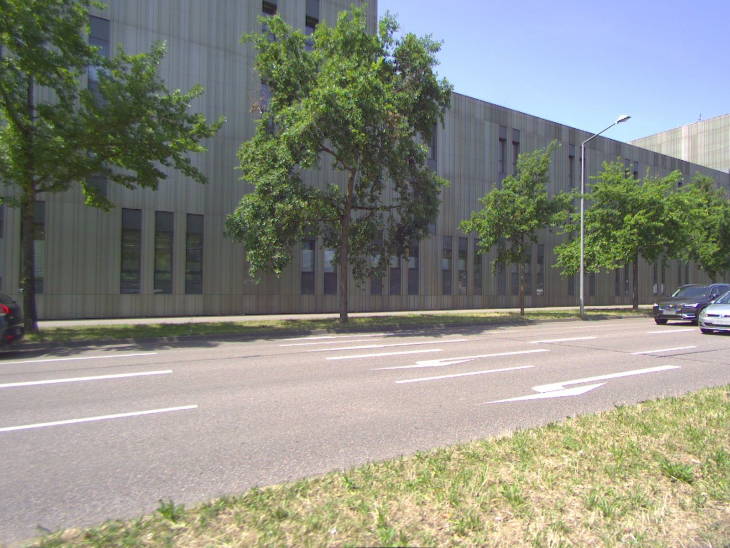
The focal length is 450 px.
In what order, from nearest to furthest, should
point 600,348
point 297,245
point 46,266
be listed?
point 600,348 → point 46,266 → point 297,245

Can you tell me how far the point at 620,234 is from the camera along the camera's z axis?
25059 mm

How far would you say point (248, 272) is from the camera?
1862 cm

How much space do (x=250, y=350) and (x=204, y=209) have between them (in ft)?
44.8

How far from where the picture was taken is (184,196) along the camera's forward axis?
2175 cm

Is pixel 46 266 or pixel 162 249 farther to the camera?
pixel 162 249

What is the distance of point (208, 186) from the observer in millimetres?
22261

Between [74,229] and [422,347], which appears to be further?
[74,229]

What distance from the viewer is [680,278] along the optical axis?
139 feet

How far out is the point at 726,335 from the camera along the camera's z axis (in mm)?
12142

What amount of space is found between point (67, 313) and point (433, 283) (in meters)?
19.0

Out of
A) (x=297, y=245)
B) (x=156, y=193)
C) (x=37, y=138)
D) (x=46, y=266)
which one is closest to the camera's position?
(x=37, y=138)

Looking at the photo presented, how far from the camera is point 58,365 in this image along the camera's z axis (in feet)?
28.5

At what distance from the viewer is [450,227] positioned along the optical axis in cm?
2895

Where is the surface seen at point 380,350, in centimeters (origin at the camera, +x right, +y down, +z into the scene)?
(37, 166, 1016)

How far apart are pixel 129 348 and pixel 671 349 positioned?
12519 millimetres

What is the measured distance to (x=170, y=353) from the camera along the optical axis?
9987 millimetres

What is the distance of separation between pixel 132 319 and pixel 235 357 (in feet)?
33.6

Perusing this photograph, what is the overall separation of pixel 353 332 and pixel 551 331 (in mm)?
6403

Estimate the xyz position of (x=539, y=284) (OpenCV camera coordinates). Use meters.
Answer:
(13.11, 0.72, 32.81)

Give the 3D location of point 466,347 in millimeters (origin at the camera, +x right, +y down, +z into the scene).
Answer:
(2410, 1669, 10506)

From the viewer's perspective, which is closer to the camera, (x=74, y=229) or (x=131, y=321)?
(x=131, y=321)

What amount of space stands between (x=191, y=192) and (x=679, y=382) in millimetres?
20844
